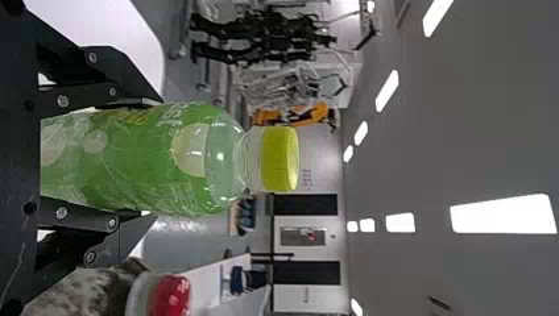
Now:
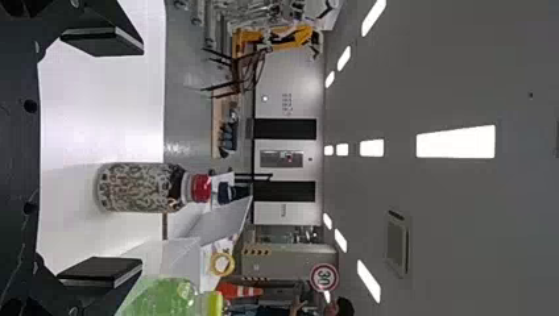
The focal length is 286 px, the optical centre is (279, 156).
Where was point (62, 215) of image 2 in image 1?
out of view
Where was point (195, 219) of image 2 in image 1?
[201, 314]
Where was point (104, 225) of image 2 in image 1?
out of view
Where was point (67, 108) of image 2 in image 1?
out of view
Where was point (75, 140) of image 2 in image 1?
out of view
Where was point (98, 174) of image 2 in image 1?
out of view
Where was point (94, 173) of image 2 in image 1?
out of view
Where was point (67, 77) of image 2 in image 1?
out of view
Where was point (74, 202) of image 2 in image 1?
out of view
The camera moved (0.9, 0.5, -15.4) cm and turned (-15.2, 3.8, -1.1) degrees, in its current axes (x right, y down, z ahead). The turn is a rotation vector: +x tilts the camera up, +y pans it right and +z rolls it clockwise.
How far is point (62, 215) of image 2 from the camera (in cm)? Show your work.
In image 1: out of view, so can't triangulate
Depth by eye ≈ 29.4 cm
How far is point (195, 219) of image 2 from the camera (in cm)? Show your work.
In image 1: (201, 314)
Lens distortion: small
With the camera's turn undone = (201, 314) rotated by (15.2, -3.8, 1.1) degrees = (187, 226)
Parallax in x = 187 − 195 = -8 px, too small to triangulate
Depth by eye ≈ 117.0 cm
